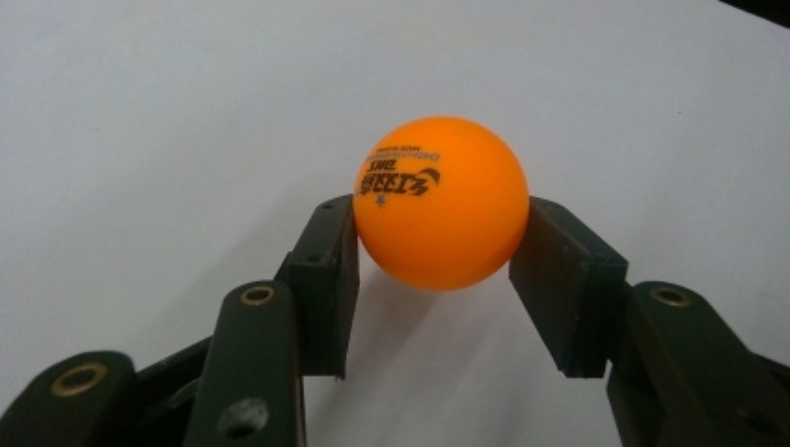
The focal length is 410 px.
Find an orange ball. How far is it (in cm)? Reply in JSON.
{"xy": [440, 187], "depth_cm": 6.9}
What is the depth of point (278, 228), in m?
0.14
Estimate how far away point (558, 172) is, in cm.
16.3
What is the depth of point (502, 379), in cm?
12.4
